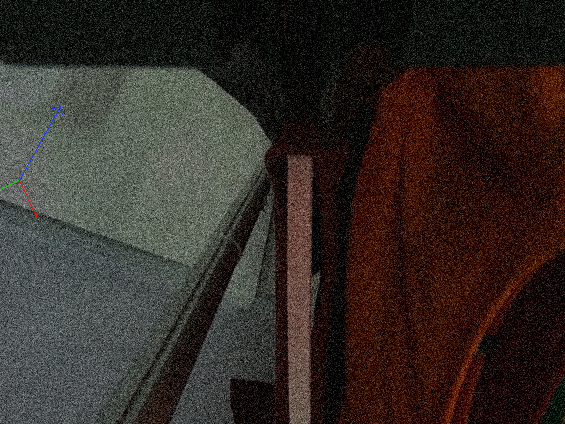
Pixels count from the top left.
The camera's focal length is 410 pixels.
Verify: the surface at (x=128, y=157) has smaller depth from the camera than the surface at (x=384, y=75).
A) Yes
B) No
B)
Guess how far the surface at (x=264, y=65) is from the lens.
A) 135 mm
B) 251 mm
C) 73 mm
C)
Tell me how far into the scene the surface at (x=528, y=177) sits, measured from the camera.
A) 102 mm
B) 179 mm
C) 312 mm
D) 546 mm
B)
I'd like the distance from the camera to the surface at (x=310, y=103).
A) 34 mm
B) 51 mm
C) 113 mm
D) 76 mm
C)
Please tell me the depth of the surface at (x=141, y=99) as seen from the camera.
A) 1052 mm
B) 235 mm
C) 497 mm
C)
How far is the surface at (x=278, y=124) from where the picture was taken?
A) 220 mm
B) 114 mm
B)
